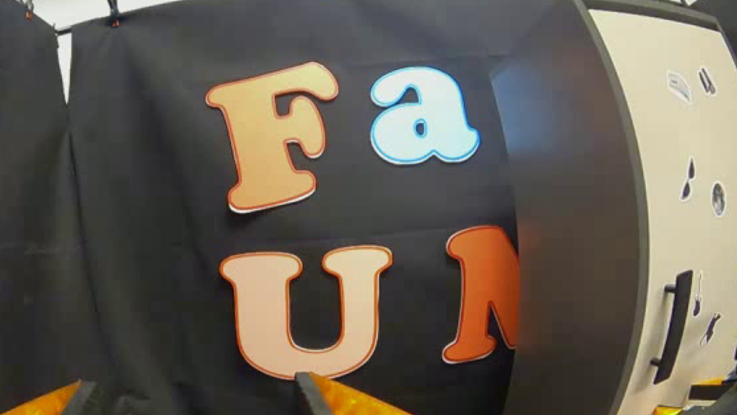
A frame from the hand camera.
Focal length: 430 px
<question>Tell me how far into the scene pixel (465, 73) sits, measured from the camera. I need it in millimeters. Reply in plain English.</question>
<answer>It's 940 mm away.</answer>
<question>What's the distance to pixel (378, 98) from the camera position in millimeters? Reply in plain English.</question>
<answer>I'd say 915 mm.</answer>
<question>Pixel (89, 378) or pixel (122, 15), farther from camera? Reply in plain English.</question>
<answer>Pixel (122, 15) lies farther out.</answer>
